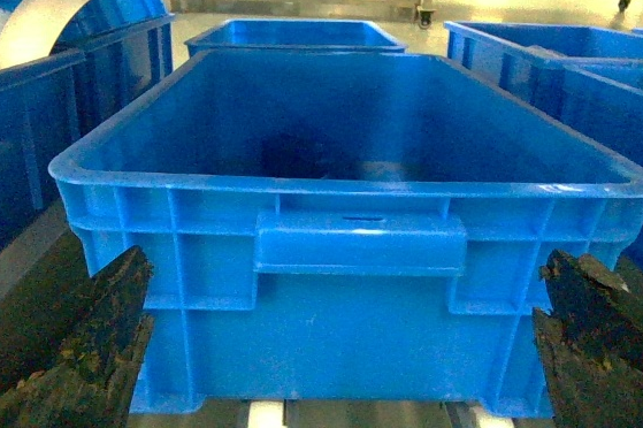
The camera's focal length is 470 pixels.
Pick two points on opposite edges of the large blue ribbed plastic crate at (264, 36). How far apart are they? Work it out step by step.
Actual size: about 34.2 cm
Endpoints: (192, 38), (388, 34)
Size in the image = sqrt((388 - 192)^2 + (38 - 34)^2) = 196 px
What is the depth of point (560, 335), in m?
0.09
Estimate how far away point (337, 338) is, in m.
0.27
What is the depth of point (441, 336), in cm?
26.6
